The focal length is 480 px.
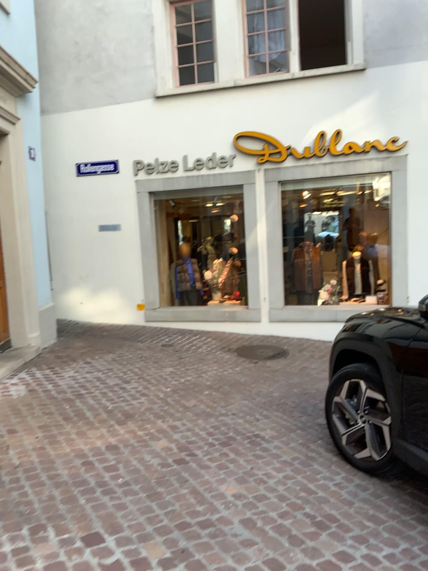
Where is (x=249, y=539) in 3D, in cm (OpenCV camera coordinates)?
(17, 123, 231)

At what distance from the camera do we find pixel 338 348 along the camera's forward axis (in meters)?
3.28

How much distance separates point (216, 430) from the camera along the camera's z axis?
12.0 feet

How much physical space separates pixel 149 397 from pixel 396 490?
2236 mm

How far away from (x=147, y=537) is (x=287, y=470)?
1.12 metres

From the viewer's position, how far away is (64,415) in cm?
377

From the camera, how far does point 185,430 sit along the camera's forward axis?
3.61 meters

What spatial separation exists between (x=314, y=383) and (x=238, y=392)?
886 mm

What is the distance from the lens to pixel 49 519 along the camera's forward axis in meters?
2.36

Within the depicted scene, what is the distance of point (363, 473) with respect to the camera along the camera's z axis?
3.08 meters

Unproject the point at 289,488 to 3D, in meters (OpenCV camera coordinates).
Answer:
(0.44, 1.21, 2.83)

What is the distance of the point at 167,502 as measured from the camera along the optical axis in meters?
2.58

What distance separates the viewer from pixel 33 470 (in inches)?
112

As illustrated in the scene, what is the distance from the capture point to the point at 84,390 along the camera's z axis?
14.5 ft

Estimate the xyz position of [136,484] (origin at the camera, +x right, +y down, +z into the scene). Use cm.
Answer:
(-45, 115, 275)
